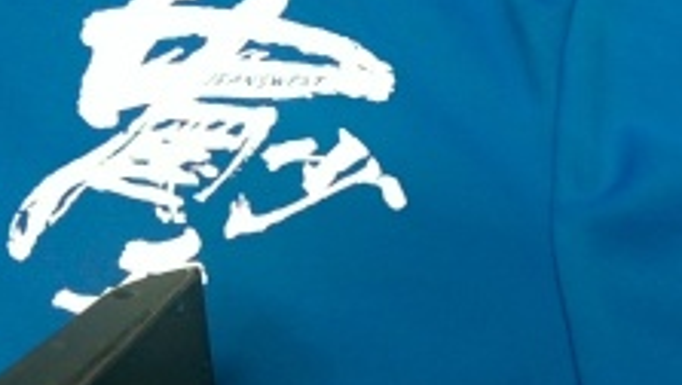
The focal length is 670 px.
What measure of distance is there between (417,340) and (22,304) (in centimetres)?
5.9

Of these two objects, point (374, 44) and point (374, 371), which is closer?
point (374, 371)

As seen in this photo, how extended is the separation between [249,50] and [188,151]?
0.024 meters

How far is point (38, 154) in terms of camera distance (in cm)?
11.9

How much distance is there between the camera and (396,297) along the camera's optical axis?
4.03 inches

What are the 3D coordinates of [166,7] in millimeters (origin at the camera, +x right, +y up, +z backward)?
(-32, 34, -136)

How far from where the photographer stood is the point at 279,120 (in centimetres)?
12.0

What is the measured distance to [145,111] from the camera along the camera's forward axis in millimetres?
122

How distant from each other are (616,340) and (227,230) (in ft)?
0.207

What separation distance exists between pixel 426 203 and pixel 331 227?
0.053ft

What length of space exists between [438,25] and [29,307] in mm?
85

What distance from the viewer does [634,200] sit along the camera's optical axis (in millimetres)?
102

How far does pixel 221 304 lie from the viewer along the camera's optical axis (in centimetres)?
10.5

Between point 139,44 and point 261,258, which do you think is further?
point 139,44

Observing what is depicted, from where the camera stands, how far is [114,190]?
0.376 feet

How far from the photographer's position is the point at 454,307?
0.101 meters

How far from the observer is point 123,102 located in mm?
124

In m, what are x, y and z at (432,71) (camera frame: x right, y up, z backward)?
(0.017, 0.022, -0.125)

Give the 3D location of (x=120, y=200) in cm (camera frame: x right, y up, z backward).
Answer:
(-3.5, -0.2, -11.4)

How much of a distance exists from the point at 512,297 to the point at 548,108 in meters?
0.036
